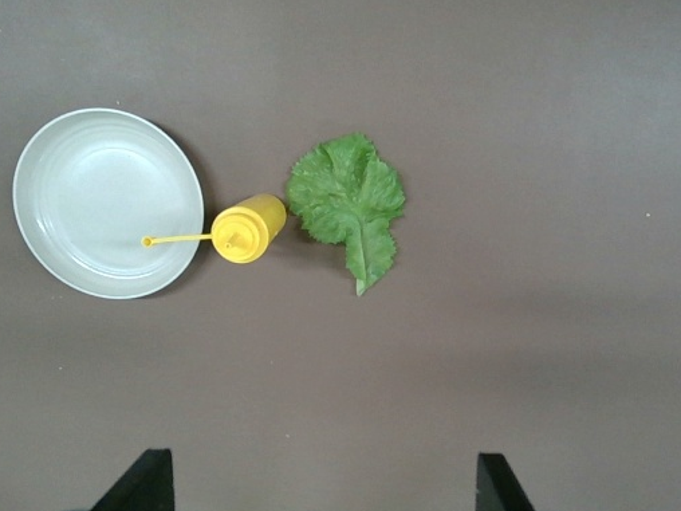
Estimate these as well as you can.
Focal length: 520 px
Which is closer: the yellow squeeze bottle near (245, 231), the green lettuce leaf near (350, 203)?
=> The yellow squeeze bottle.
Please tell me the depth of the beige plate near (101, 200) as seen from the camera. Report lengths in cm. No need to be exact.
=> 57 cm.
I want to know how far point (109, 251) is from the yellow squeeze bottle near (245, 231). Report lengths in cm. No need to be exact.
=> 24 cm.
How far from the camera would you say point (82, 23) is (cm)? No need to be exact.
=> 54 cm.
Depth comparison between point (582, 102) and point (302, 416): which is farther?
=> Point (302, 416).
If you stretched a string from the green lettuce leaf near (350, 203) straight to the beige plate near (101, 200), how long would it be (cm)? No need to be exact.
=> 27 cm.
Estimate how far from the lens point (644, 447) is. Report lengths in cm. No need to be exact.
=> 62 cm.
